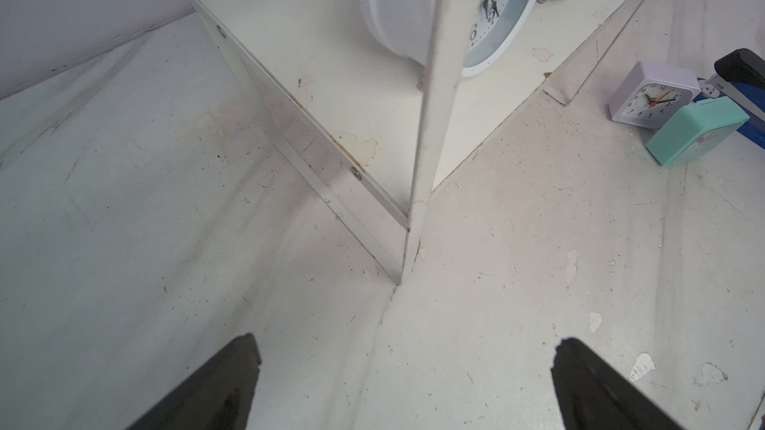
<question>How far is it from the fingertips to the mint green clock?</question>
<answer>14.6 inches</answer>
